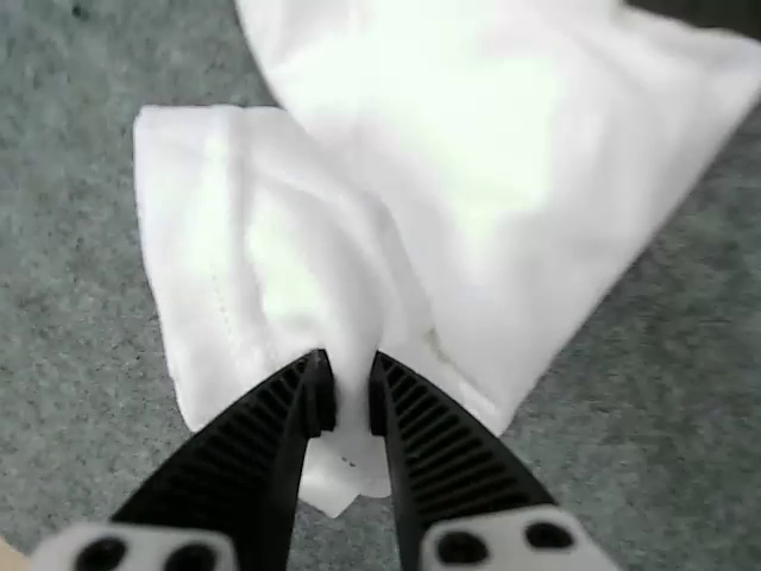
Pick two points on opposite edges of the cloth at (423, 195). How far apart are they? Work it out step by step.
True size ≈ 12.2 cm
Edge pixels: (264, 72), (583, 320)
Size in the image = √((583 - 264)² + (320 - 72)²) = 404 px
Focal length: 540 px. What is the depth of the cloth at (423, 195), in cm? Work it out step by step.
Distance from the camera = focal length × true size / size in the image = 540 × 12.2 / 404 = 16.3 cm
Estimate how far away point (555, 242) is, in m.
0.154
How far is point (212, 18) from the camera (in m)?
0.163
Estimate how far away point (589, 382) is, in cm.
18.1
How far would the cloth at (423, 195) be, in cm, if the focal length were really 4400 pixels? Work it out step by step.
Distance from the camera = focal length × true size / size in the image = 4400 × 12.2 / 404 = 132.9 cm
